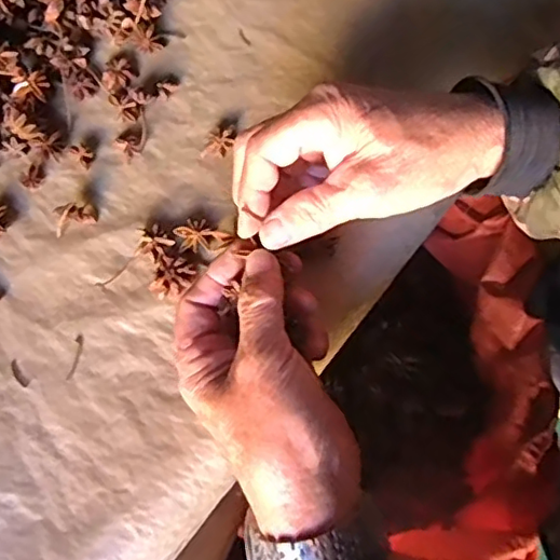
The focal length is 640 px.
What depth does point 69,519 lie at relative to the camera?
0.368 metres

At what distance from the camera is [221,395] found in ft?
1.011

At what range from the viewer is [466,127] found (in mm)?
298

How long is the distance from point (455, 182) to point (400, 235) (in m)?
0.100

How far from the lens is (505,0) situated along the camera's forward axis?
1.416 feet

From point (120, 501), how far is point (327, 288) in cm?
16.6

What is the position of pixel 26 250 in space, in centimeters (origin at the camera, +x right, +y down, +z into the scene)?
(-16.4, -2.0, 40.6)

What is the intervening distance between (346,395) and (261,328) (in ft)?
1.100

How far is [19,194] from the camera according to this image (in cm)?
41.6

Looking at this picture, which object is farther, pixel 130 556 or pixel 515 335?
pixel 515 335

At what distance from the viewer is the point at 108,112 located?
1.409 ft

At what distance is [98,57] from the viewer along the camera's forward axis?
0.439m

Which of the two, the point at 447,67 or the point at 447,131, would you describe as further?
the point at 447,67

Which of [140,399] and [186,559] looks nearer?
[140,399]

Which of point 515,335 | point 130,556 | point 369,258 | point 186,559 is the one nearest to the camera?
point 130,556

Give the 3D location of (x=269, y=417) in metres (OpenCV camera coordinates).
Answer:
(-0.005, 0.059, 0.293)

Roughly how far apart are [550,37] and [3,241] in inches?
15.44

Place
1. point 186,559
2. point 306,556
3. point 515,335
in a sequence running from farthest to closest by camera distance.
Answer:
point 515,335, point 186,559, point 306,556

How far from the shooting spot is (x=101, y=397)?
38.5 centimetres

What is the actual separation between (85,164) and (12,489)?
7.93 inches

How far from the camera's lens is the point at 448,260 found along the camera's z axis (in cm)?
70.7

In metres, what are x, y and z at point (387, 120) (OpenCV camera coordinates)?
(0.051, -0.076, 0.297)

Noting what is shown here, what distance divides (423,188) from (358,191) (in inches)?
1.20
